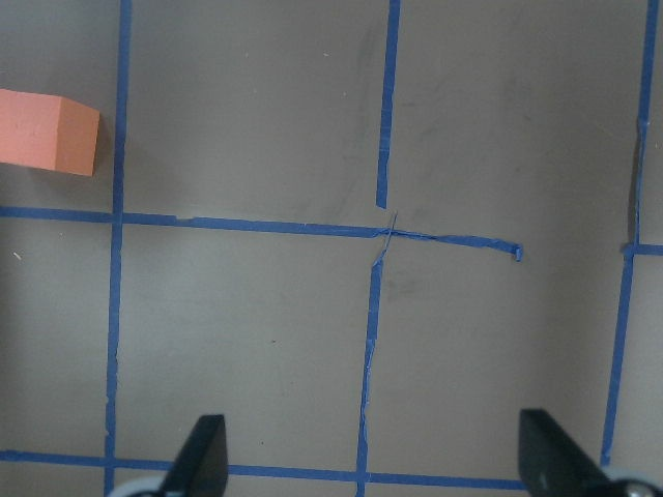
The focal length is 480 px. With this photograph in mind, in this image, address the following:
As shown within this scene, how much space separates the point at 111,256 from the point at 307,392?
22.4 cm

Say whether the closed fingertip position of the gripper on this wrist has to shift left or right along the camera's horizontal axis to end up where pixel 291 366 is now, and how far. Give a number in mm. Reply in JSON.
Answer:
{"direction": "left", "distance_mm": 51}

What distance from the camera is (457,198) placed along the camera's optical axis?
0.45m

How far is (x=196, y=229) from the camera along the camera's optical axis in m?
0.45

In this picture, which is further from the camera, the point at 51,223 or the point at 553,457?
the point at 51,223

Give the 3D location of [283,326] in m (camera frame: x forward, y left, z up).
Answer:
(0.454, 0.047, -0.072)

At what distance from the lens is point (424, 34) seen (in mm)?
433

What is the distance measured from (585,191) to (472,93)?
5.46 inches

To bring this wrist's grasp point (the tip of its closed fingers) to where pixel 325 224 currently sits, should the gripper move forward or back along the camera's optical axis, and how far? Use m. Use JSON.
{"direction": "forward", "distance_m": 0.286}

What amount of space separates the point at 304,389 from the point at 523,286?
0.23 meters

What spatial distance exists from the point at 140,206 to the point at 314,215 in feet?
0.53

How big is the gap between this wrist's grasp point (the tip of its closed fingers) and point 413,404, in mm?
321

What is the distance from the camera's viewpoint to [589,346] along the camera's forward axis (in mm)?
458

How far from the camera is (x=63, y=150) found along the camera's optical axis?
1.285 ft

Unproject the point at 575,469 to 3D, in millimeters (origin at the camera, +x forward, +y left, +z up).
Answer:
(111, -56, -51)

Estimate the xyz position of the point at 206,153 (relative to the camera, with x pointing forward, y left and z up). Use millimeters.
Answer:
(441, 116, 89)

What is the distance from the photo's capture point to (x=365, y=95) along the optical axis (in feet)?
1.43

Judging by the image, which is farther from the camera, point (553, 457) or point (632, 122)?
point (632, 122)

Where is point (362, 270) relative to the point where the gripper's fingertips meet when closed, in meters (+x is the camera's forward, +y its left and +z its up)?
(0.290, -0.015, 0.039)

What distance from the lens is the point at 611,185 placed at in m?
0.45

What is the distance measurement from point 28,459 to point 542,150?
0.57 metres

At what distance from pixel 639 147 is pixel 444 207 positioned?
188mm

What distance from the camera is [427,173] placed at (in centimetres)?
44.3

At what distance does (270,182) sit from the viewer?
1.454 feet
